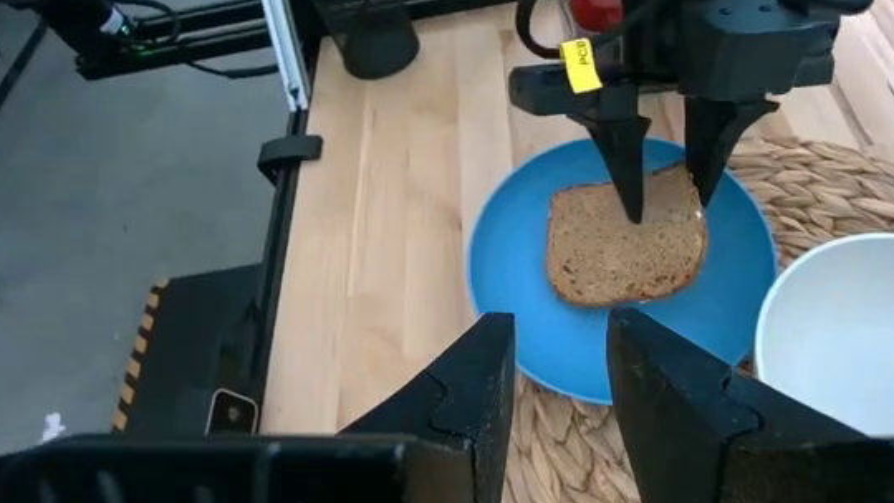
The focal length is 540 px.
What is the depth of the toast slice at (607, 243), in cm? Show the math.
True span ≈ 10.7 cm
Edge pixels: (546, 258), (704, 222)
Span in the image = √((704 - 546)² + (258 - 222)²) = 162 px
Distance from the camera = focal length × true span / span in the image = 540 × 10.7 / 162 = 35.7 cm
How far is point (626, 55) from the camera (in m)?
0.294
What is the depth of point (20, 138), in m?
1.902
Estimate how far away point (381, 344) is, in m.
0.392
